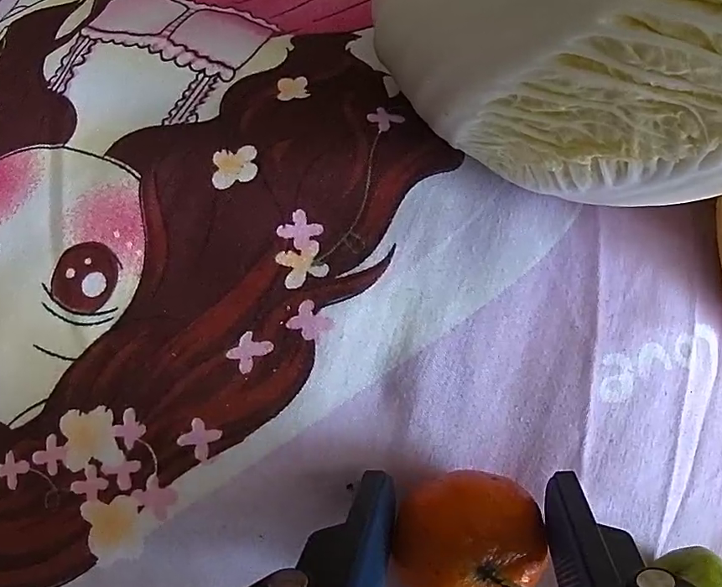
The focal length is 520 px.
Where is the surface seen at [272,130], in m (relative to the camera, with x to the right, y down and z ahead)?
(-0.026, -0.046, 0.139)

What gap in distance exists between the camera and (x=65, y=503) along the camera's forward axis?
0.108 m

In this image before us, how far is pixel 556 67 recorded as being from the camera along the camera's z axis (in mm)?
82

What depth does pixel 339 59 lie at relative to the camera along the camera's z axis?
150 mm

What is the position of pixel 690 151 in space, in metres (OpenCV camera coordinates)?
(0.061, -0.030, 0.081)

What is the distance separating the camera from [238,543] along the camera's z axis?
112mm

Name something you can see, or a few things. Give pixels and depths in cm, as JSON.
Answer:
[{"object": "tangerine", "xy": [470, 544], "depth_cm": 9.7}]

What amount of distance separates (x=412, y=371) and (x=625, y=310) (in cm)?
6.8

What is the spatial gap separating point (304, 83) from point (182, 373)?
0.089m

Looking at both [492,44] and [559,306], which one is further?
[559,306]

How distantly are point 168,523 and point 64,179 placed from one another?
0.314 ft

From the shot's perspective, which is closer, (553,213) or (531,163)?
(531,163)

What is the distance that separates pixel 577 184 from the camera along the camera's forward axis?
0.368 feet

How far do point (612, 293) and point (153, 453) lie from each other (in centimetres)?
13.4

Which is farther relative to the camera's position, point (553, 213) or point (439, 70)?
point (553, 213)

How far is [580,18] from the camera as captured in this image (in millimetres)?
70

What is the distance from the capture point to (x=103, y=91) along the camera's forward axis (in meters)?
0.132

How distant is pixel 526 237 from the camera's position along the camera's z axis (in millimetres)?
142
